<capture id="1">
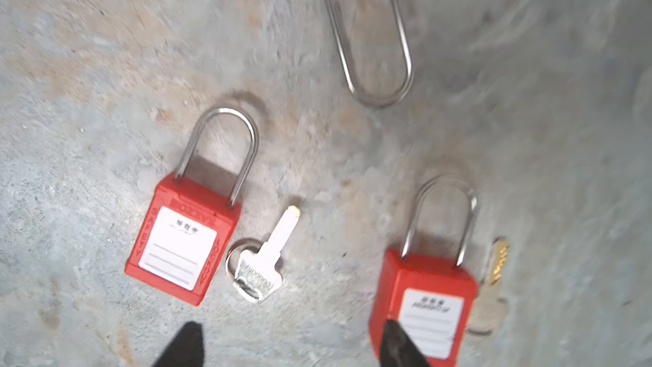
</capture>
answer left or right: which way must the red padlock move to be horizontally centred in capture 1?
Right

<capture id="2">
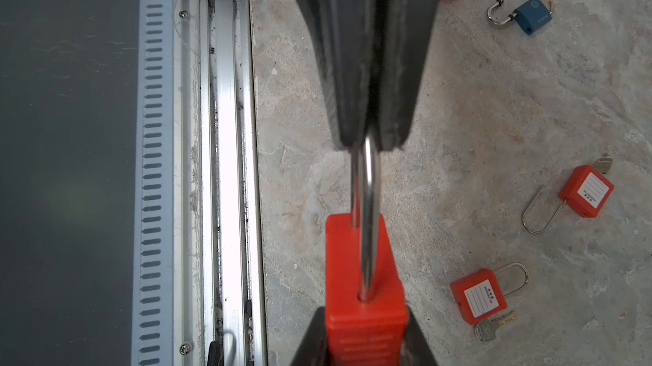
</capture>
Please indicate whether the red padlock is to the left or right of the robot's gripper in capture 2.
Right

